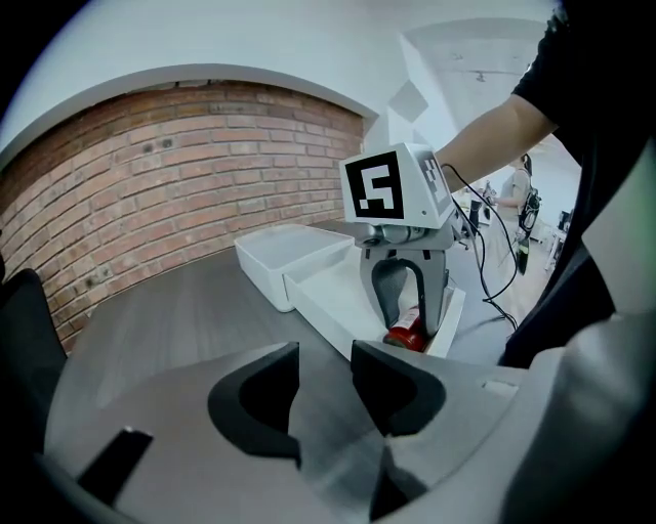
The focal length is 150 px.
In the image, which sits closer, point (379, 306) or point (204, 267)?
point (379, 306)

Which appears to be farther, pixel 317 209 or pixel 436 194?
pixel 317 209

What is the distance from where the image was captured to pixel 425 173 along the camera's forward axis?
89 mm

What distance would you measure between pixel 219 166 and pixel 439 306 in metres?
0.734

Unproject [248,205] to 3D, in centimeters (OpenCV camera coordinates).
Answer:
(-32.7, -24.2, 58.5)

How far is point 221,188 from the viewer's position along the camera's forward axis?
0.494m

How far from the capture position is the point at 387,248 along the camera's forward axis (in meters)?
0.157

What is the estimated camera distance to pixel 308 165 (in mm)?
706

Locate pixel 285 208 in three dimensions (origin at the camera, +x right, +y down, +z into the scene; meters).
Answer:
(-0.198, -0.263, 0.705)

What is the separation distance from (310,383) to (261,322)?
132 mm

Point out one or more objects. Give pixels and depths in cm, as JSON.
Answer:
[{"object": "bottle", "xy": [407, 335], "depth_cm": 14.6}]

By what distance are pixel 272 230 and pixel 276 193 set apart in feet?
1.084

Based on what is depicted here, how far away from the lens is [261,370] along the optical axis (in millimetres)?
61

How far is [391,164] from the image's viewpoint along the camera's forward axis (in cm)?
9.6

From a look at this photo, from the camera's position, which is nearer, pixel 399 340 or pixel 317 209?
pixel 399 340

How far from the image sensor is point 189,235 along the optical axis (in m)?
0.463

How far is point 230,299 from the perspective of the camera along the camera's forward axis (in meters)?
0.298

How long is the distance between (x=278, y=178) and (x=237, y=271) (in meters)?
0.468
